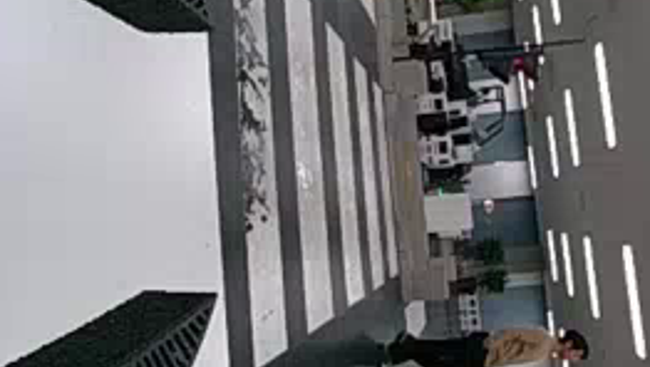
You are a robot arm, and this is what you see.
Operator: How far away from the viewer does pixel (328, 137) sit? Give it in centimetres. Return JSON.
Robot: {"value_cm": 404.0}
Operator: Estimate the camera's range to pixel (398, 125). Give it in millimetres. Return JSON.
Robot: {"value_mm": 7099}
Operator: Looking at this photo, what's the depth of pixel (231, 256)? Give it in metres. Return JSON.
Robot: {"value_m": 2.390}
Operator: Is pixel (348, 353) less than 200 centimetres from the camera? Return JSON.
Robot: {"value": false}
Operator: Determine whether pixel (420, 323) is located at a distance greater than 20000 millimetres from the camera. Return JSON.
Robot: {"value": false}
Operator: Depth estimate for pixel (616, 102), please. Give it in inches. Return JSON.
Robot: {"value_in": 220.1}
